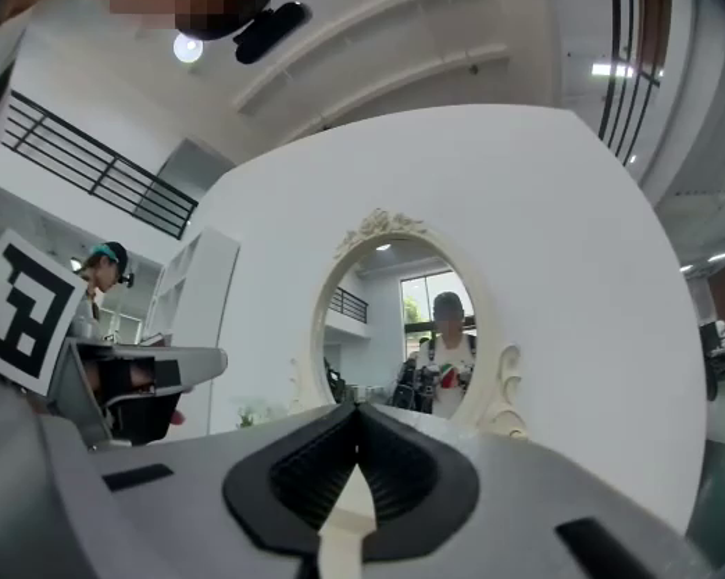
Any idea how far pixel column 192, row 243 is from pixel column 220, row 295?
[A] 41.0 centimetres
[B] 183.8 centimetres
[C] 19.4 centimetres
[D] 86.8 centimetres
Answer: A
Any idea how far pixel column 286, row 274 is from pixel column 489, row 286?
[A] 72.5 centimetres
[B] 133.5 centimetres
[C] 39.4 centimetres
Answer: A
Any idea how far pixel column 209, row 386 is from pixel column 464, row 120?
[A] 247.6 centimetres
[B] 172.6 centimetres
[C] 355.3 centimetres
Answer: B
Relative to the camera, is pixel column 171, row 285 nearer than pixel column 489, row 286?
[A] No
[B] Yes
Answer: A
